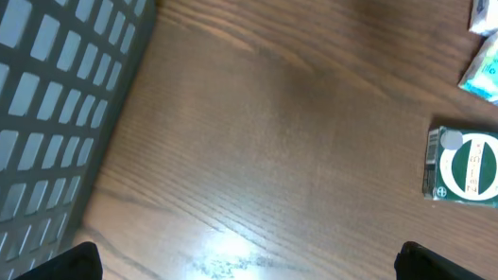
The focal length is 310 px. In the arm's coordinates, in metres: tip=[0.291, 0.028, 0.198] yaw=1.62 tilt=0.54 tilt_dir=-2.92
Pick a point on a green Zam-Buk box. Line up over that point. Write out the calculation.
Green Zam-Buk box: pixel (471, 156)
Spot straight below the gripper: (266, 203)
Offset right in the image: about 0.173 m
Offset up in the image: about 0.044 m
Image right, in the arm's axes = (cos(yaw), sin(yaw)) = (cos(1.62), sin(1.62)) = (-0.049, 0.999)
Image up, in the arm's axes = (-sin(yaw), cos(yaw)) = (-0.999, -0.049)
Move = offset right * image right + offset up * image up = 0.173 * (-0.049, 0.999) + 0.044 * (-0.999, -0.049) = (-0.052, 0.171) m
Target = tip + move = (0.291, 0.028) + (-0.052, 0.171) = (0.239, 0.199) m
Distance to move = sqrt((-0.052)^2 + 0.171^2) = 0.179 m
Lined up before moving (within 0.02 m)? 0.179 >= 0.02, so no
